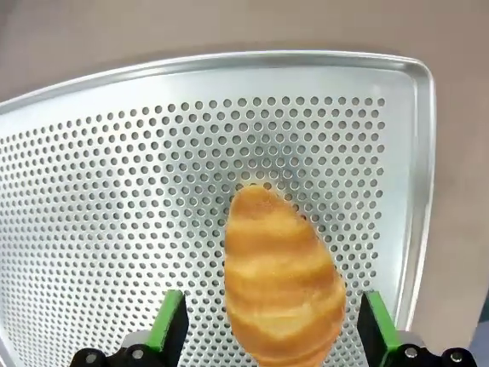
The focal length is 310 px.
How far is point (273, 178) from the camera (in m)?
0.179
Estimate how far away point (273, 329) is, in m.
0.149
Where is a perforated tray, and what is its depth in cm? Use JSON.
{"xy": [125, 162], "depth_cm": 17.4}
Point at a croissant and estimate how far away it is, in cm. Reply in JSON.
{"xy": [284, 287], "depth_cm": 14.9}
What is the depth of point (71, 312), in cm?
20.2
